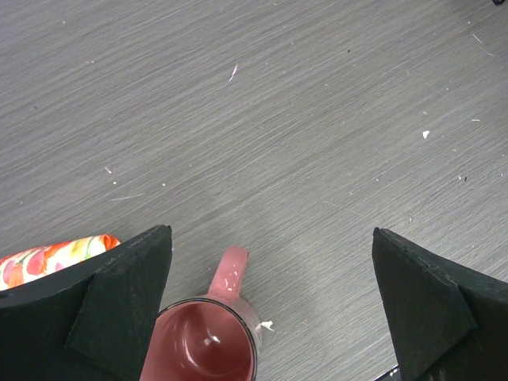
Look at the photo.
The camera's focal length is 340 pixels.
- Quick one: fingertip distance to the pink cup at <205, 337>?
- 23.8 cm
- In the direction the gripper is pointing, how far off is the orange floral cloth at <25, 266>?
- 7.0 cm
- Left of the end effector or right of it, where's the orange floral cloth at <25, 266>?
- Left
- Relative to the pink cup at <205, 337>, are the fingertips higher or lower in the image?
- Higher
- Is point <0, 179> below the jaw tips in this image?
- No
